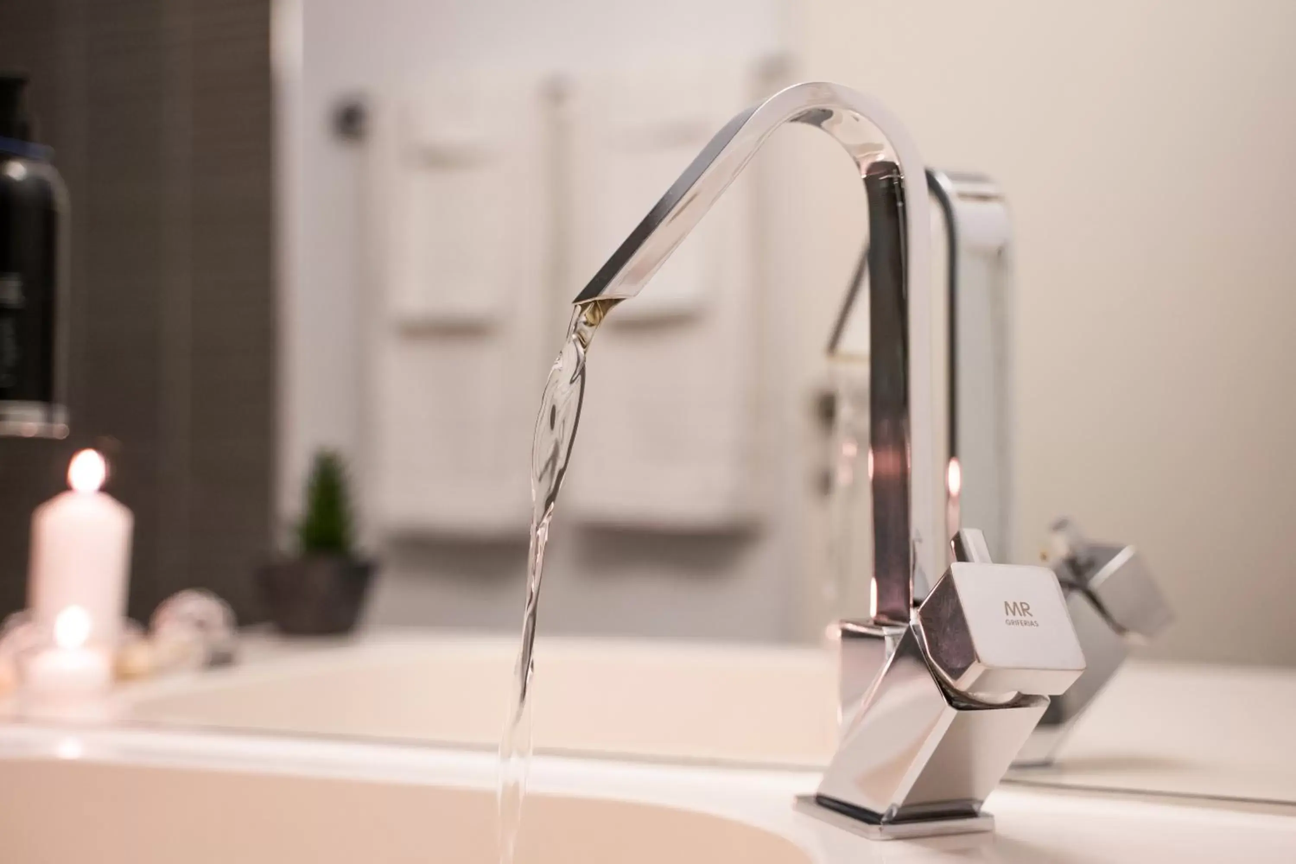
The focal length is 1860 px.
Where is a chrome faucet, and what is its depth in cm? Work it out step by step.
Pixel: (979, 606)
Edges: (787, 88), (979, 829)
Apparent size = √((979 - 787)² + (829 - 88)²) = 765 px
Physical size ≈ 24.6 cm
Depth = focal length · physical size / apparent size = 1860 · 24.6 / 765 = 59.8 cm
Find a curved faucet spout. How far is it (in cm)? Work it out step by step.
Pixel: (889, 312)
Edges: (765, 103), (940, 569)
Apparent size = √((940 - 765)² + (569 - 103)²) = 498 px
Physical size ≈ 16.7 cm
Depth = focal length · physical size / apparent size = 1860 · 16.7 / 498 = 62.4 cm
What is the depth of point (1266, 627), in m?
0.738
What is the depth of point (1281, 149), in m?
0.742
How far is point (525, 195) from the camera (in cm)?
89.0
